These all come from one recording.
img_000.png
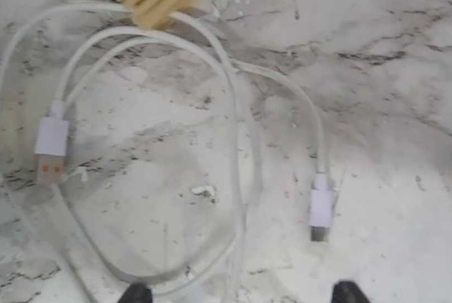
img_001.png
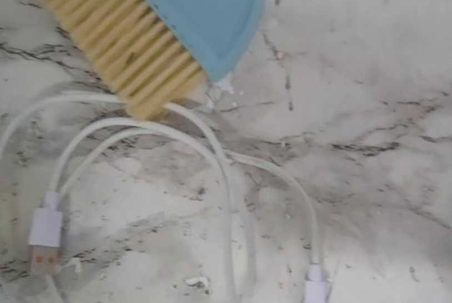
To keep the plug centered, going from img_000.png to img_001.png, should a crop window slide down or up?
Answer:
down
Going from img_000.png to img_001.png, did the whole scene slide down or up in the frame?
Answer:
down
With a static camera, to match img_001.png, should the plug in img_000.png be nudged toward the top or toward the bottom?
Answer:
toward the bottom
